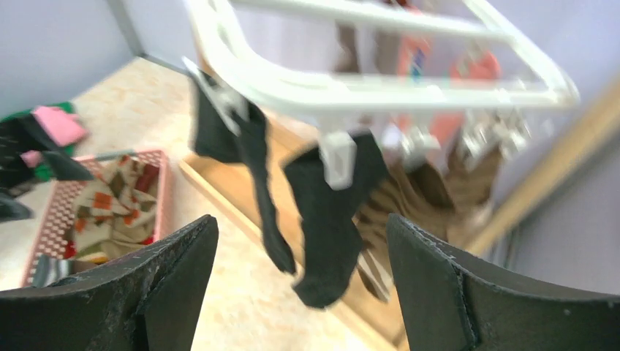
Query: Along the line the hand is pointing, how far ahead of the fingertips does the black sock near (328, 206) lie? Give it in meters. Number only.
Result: 0.060
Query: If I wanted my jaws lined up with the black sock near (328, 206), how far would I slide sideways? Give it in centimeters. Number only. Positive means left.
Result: -1.8
